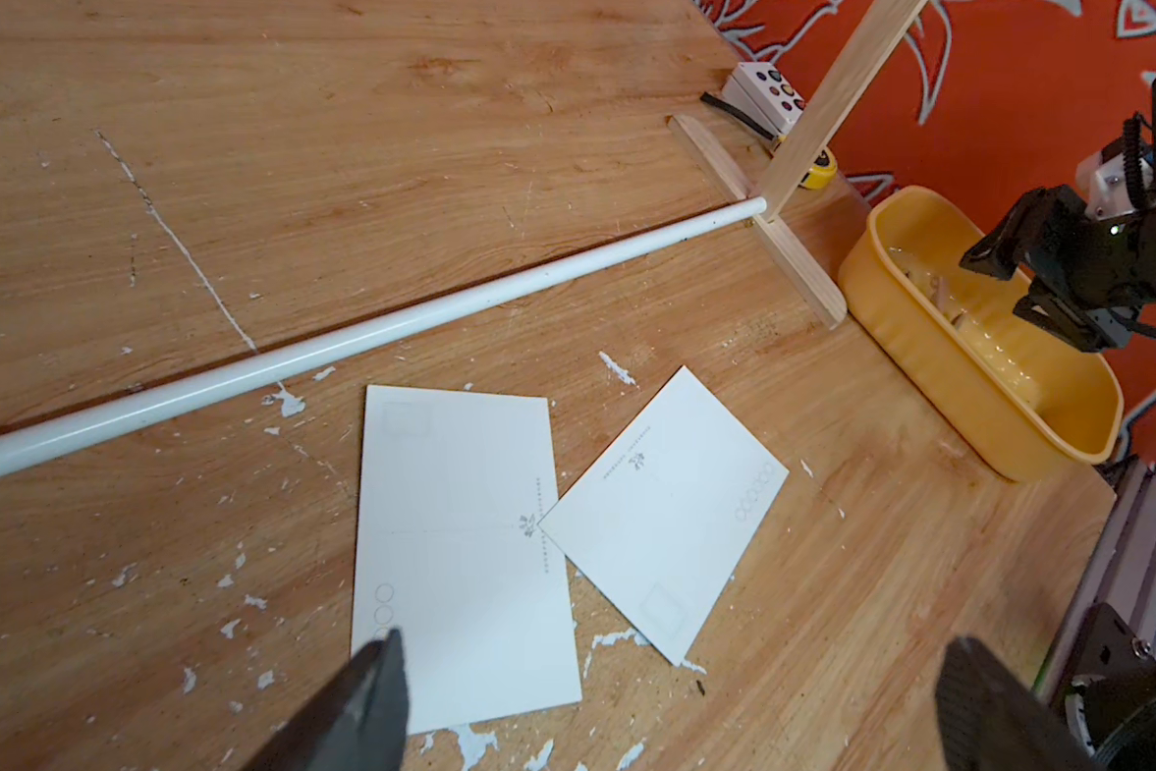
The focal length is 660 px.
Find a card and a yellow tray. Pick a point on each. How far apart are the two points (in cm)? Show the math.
Card: pixel (657, 519), depth ≈ 36.1 cm
Yellow tray: pixel (991, 396), depth ≈ 48.8 cm
Offset in the image plane ≈ 24.7 cm
Depth offset = 48.8 − 36.1 = 12.7 cm
Total distance = √(offset in the image plane² + depth offset²) = √(24.7² + 12.7²) = 27.8 cm
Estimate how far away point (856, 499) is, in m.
0.437
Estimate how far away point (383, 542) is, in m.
0.292
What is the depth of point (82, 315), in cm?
28.8
